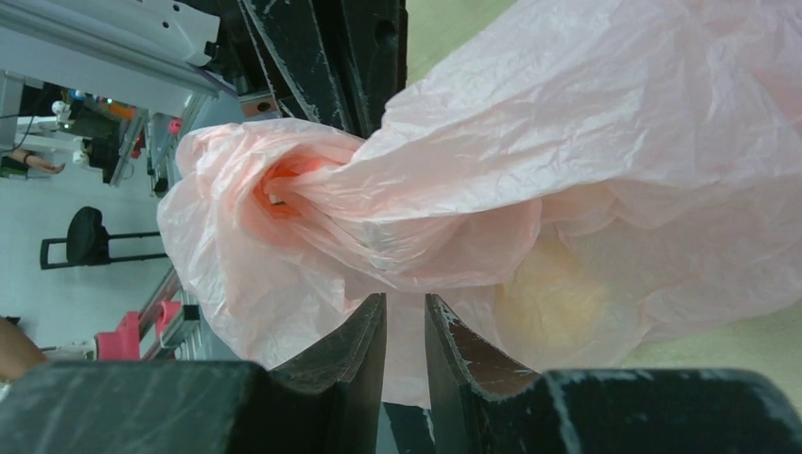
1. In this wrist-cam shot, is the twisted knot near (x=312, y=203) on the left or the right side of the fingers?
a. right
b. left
b.
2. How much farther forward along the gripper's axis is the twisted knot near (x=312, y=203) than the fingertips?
2.1 centimeters
